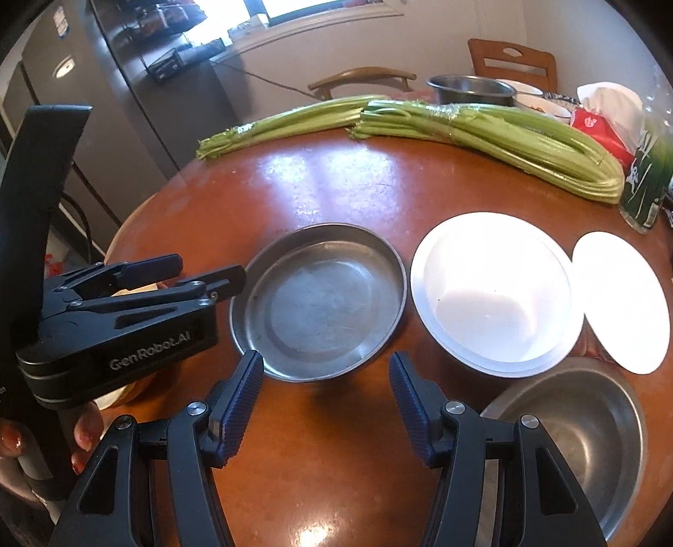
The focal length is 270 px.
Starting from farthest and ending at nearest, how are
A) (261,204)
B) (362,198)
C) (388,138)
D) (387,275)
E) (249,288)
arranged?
(388,138) > (261,204) > (362,198) > (249,288) > (387,275)

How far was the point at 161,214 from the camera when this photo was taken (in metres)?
0.412

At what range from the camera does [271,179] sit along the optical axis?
0.360 m

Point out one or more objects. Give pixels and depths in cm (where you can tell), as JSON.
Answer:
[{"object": "shallow steel plate", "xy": [319, 302], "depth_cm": 21.0}, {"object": "deep steel bowl", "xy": [583, 440]}, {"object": "white round lid", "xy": [622, 302]}]

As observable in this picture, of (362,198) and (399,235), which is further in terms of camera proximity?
(362,198)

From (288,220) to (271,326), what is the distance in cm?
13.0

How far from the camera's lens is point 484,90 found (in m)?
0.351

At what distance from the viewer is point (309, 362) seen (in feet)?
0.589

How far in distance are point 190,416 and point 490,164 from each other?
0.371 meters

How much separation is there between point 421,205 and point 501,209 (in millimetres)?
87

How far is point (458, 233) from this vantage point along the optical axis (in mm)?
154

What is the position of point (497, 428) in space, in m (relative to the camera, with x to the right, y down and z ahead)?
(0.054, 0.051, 0.065)

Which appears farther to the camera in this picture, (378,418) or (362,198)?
(362,198)

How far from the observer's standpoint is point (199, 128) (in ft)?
2.934

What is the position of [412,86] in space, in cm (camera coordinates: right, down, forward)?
(36.5, -89.4, 99.8)

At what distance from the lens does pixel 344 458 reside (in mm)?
136

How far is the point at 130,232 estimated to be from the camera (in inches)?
16.47

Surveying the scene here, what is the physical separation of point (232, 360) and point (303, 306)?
7.4 cm
